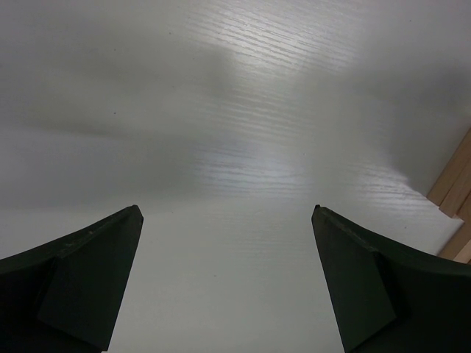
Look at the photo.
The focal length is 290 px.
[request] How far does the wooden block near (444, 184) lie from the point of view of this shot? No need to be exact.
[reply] 10 in
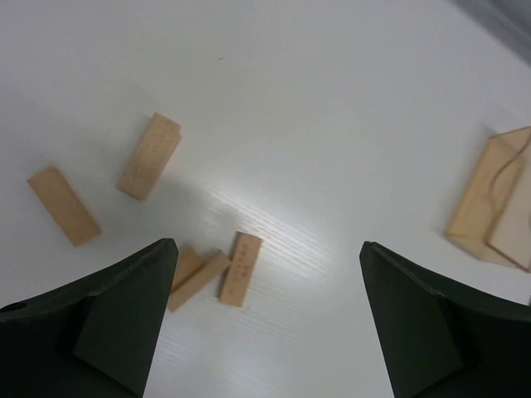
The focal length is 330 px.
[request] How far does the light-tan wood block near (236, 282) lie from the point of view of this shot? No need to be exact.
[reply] 13 in
